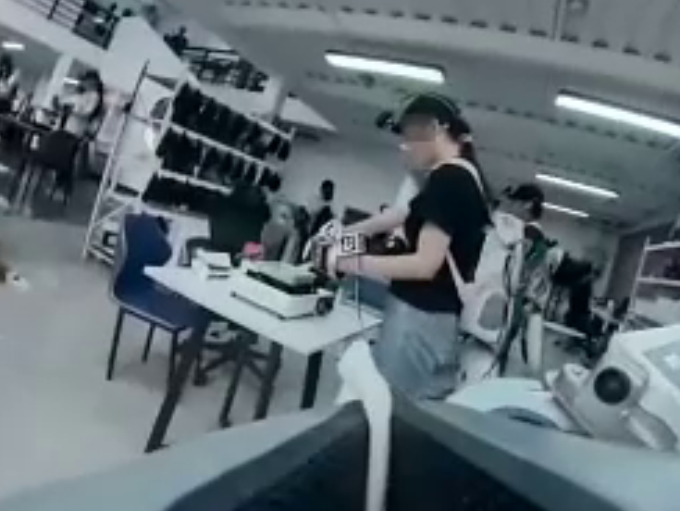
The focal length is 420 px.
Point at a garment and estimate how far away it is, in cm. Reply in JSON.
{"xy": [448, 201], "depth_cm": 123.5}
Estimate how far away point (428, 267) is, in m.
1.205
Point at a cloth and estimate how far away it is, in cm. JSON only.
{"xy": [417, 342], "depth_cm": 123.5}
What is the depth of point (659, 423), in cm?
15.0
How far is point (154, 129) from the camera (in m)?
3.447
